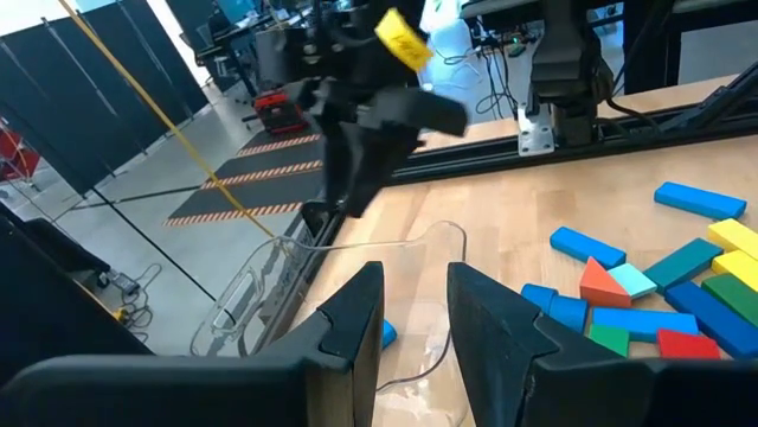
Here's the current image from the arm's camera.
Q: Would cropping away the left half of this picture keep the short blue block at pixel (580, 247) in view?
A: Yes.
Q: If you nudge a selection box from the yellow block at pixel (730, 235) to the short blue block at pixel (580, 247) on this image using arrow keys, do you press left or right?
A: Left.
Q: To tow the yellow block at pixel (730, 235) closer to the centre of the photo, which side of it should the rope be tied to, left or right?
A: Left.
